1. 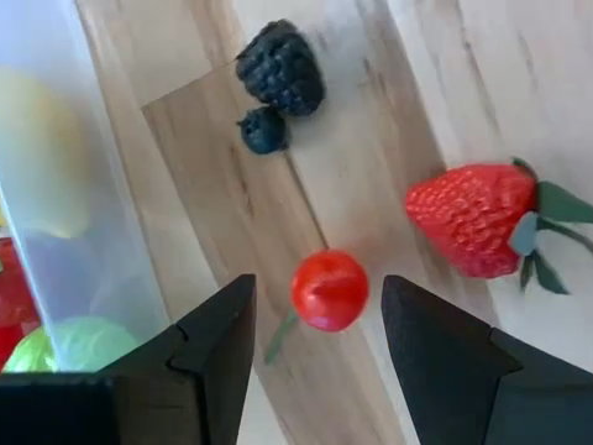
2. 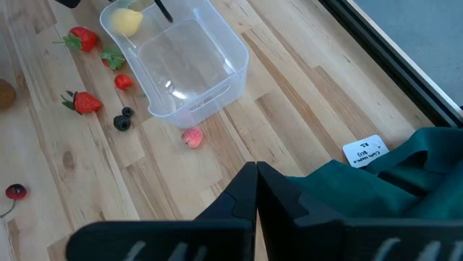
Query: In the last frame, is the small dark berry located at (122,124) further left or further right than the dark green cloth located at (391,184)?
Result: Left
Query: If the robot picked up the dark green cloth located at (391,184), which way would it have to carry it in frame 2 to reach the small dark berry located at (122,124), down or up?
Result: Up
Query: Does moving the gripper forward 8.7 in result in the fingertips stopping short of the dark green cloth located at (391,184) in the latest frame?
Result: No
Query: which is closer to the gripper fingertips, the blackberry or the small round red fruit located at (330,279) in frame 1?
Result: The small round red fruit
